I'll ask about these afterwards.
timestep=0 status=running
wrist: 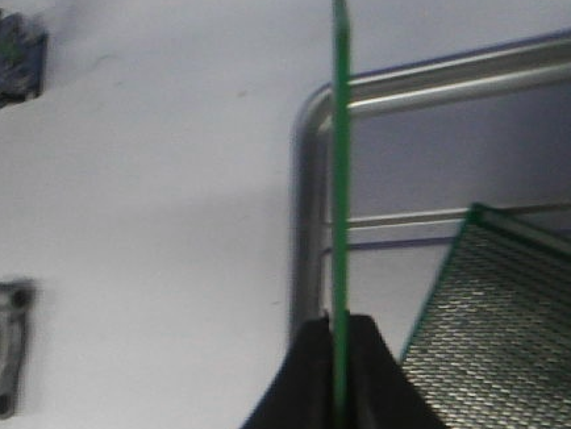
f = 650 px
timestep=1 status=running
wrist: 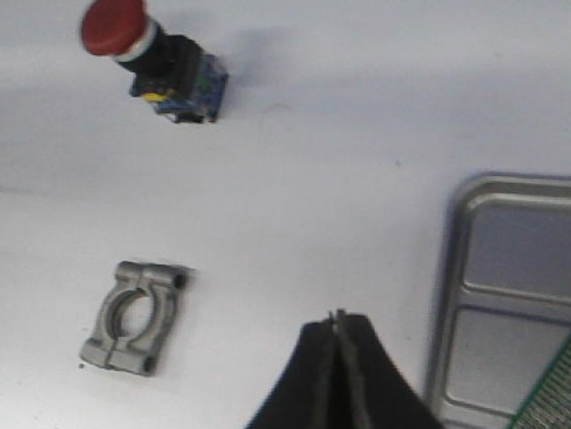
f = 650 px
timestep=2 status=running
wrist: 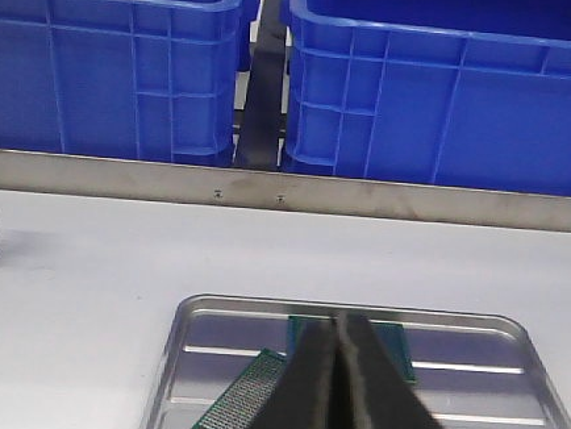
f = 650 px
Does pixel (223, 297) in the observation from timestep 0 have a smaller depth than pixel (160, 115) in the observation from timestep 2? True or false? True.
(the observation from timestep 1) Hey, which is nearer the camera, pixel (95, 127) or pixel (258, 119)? Pixel (258, 119).
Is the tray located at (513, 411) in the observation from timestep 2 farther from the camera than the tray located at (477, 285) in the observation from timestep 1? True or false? True.
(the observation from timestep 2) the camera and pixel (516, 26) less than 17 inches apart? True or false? False.
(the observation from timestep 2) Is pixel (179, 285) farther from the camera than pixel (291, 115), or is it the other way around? Pixel (291, 115).
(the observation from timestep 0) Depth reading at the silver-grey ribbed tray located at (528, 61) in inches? 7.4 inches.
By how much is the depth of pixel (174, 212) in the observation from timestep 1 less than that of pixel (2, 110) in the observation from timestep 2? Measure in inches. 8.6 inches.
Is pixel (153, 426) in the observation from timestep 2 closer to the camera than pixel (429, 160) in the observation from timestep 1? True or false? False.
